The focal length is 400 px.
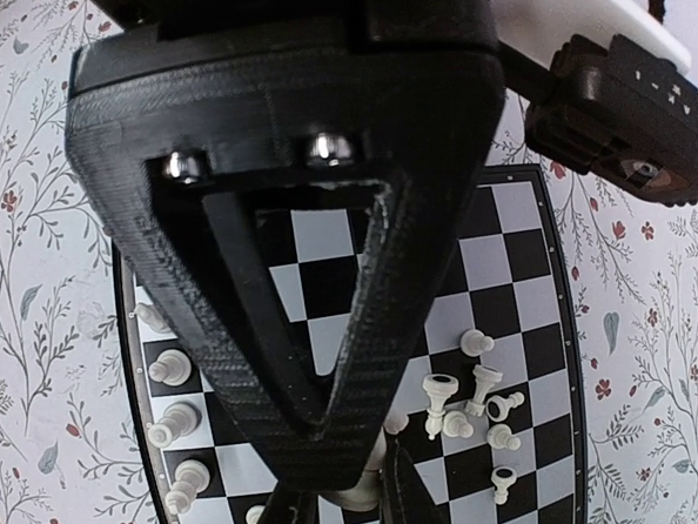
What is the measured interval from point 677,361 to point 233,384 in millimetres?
379

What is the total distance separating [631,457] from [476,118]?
1.136 ft

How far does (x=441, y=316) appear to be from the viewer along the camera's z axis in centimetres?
22.6

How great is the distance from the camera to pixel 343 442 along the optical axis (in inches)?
2.67

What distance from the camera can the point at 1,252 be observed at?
0.683 ft

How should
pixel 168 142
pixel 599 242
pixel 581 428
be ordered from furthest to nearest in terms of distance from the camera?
pixel 599 242
pixel 581 428
pixel 168 142

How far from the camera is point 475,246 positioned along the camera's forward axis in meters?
0.24

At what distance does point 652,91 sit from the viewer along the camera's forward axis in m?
0.06

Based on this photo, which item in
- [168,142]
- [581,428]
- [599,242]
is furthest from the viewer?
[599,242]

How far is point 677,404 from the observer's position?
0.26m

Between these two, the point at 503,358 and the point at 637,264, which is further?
the point at 637,264

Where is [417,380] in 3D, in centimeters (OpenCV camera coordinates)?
(3.9, 6.7, 21.8)

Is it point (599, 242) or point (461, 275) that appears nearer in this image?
point (461, 275)

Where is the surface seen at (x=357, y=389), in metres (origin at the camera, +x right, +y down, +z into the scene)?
(0.001, 0.021, 0.064)

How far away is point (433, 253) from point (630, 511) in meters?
0.37

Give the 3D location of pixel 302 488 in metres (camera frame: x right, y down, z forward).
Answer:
(-0.009, 0.046, 0.072)

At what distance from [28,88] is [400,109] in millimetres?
339

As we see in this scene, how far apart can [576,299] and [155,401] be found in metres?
0.28

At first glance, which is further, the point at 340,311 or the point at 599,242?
the point at 599,242

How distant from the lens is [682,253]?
0.28m

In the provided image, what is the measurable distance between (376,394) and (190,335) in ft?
0.10

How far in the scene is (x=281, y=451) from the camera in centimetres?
6.9

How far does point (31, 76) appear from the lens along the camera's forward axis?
22.9 cm
